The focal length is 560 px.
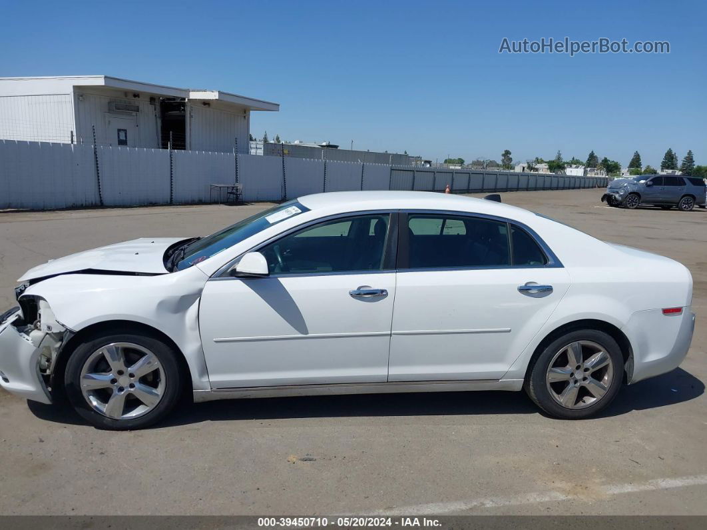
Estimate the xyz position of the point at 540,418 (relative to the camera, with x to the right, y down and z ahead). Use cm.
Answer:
(138, 113, 414)

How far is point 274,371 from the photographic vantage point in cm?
374

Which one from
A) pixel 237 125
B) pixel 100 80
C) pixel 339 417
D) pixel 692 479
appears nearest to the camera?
pixel 692 479

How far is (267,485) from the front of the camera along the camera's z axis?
3197mm

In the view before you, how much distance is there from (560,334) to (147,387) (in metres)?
2.84

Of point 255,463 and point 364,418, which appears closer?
point 255,463

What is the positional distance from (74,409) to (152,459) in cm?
92

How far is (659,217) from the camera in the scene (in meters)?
23.6

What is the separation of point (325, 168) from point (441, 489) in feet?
83.0

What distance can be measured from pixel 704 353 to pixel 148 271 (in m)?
5.34

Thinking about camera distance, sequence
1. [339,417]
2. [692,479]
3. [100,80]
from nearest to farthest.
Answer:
[692,479] < [339,417] < [100,80]

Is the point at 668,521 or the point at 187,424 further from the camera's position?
the point at 187,424

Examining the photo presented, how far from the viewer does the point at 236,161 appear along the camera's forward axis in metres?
22.7

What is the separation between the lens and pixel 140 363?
362 centimetres

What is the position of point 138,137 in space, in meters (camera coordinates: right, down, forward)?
(-8.86, -5.25, 23.14)

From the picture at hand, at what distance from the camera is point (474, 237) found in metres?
4.02

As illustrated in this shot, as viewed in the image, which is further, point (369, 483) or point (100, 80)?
point (100, 80)

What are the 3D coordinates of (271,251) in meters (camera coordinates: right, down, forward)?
(-0.55, -0.09, 3.76)

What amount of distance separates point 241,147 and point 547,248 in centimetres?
2537

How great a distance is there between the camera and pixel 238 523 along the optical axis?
113 inches

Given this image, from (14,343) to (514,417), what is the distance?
11.4 ft

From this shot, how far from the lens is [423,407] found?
428cm

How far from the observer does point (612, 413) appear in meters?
4.27
